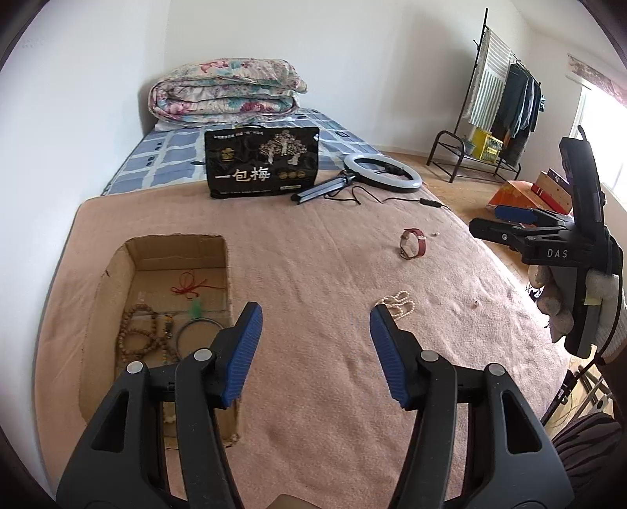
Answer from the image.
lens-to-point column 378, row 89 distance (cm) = 154.5
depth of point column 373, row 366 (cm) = 26.7
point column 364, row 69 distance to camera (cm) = 139.8
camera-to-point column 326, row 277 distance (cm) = 36.9
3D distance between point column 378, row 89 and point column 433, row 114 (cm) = 66.8
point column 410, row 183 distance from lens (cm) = 63.0
